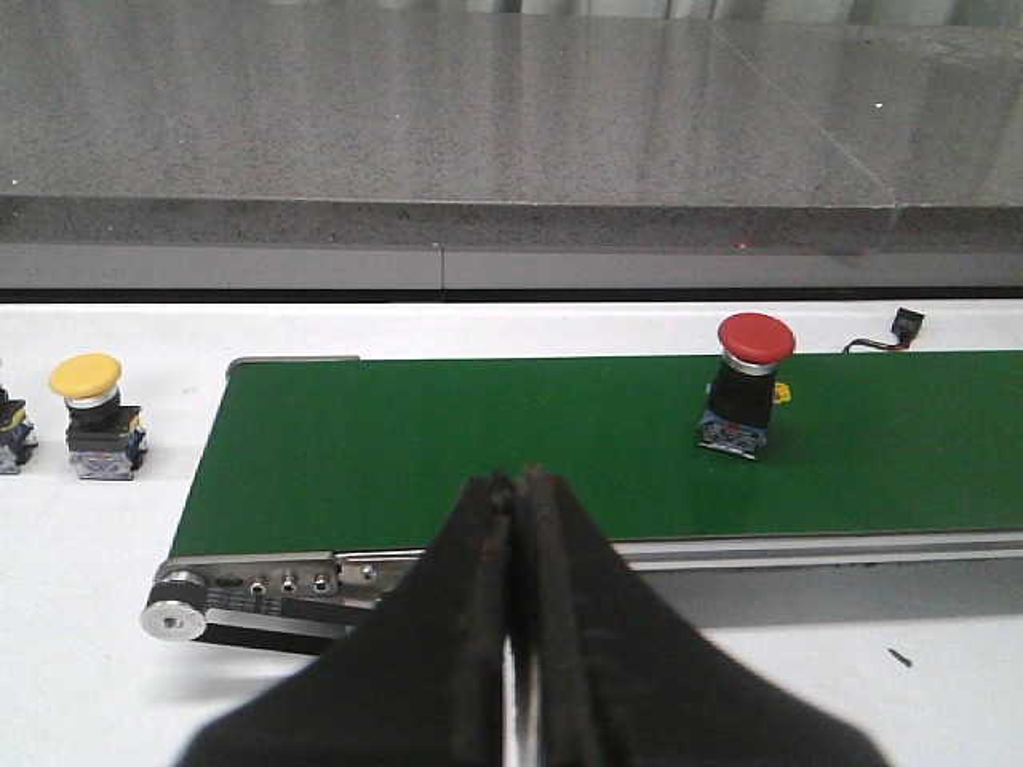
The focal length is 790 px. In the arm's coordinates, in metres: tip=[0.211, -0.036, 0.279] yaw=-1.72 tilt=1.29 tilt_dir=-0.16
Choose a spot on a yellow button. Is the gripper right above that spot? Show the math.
Yellow button: pixel (83, 376)
Spot straight below the gripper: below the image
Offset right in the image ≈ -0.230 m
Offset up in the image ≈ 0.288 m
Image right, in the arm's axes = (cos(yaw), sin(yaw)) = (cos(-1.72), sin(-1.72)) = (-0.149, -0.989)
Image up, in the arm's axes = (-sin(yaw), cos(yaw)) = (0.989, -0.149)
Move = offset right · image right + offset up · image up = -0.230 · (-0.149, -0.989) + 0.288 · (0.989, -0.149) = (0.319, 0.185) m
New position = tip + move = (0.211, -0.036) + (0.319, 0.185) = (0.530, 0.149) m
Length of the move = √(0.319² + 0.185²) = 0.369 m
Lined up (within 0.02 m)? 0.369 ≥ 0.02, so no
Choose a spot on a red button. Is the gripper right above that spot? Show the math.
Red button: pixel (758, 339)
Spot straight below the gripper: below the image
Offset right in the image ≈ 0.144 m
Offset up in the image ≈ 0.268 m
Image right, in the arm's axes = (cos(yaw), sin(yaw)) = (cos(-1.72), sin(-1.72)) = (-0.149, -0.989)
Image up, in the arm's axes = (-sin(yaw), cos(yaw)) = (0.989, -0.149)
Move = offset right · image right + offset up · image up = 0.144 · (-0.149, -0.989) + 0.268 · (0.989, -0.149) = (0.244, -0.182) m
New position = tip + move = (0.211, -0.036) + (0.244, -0.182) = (0.455, -0.218) m
Length of the move = √(0.244² + (-0.182)²) = 0.304 m
Lined up (within 0.02 m)? 0.304 ≥ 0.02, so no
